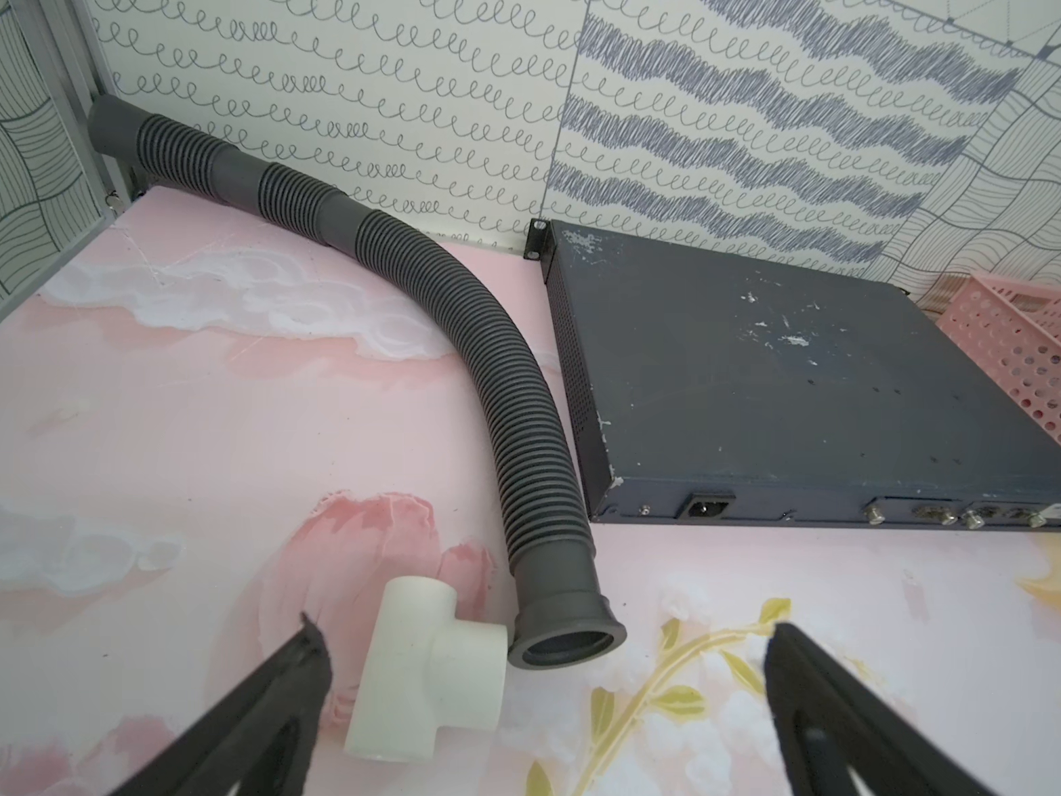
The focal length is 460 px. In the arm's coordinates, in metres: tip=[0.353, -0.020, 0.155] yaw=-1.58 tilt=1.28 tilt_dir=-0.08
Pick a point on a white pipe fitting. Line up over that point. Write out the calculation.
White pipe fitting: pixel (435, 661)
Where the gripper would land: (471, 778)
Offset right in the image ~ -0.022 m
Offset up in the image ~ 0.031 m
Image right, in the arm's axes = (cos(yaw), sin(yaw)) = (cos(-1.58), sin(-1.58)) = (-0.009, -1.000)
Image up, in the arm's axes = (-sin(yaw), cos(yaw)) = (1.000, -0.009)
Move = offset right * image right + offset up * image up = -0.022 * (-0.009, -1.000) + 0.031 * (1.000, -0.009) = (0.031, 0.022) m
New position = tip + move = (0.353, -0.020) + (0.031, 0.022) = (0.384, 0.002) m
Length of the move = sqrt(0.031**2 + 0.022**2) = 0.038 m
Lined up before the move (within 0.02 m)? 0.038 >= 0.02, so no
